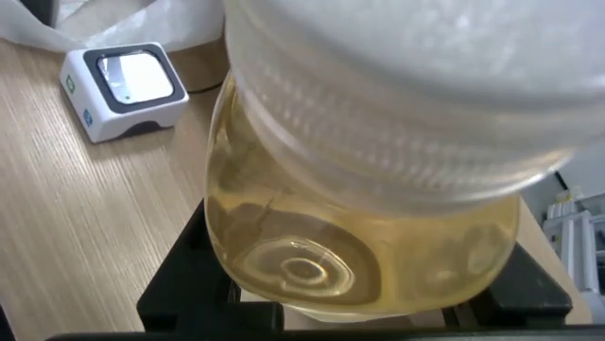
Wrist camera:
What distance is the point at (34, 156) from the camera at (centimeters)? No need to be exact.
33
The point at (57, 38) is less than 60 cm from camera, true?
yes
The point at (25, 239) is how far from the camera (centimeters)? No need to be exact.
30
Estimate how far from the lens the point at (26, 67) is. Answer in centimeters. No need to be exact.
36
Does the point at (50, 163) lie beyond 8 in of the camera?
yes
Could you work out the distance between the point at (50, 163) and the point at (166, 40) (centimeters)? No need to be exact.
22
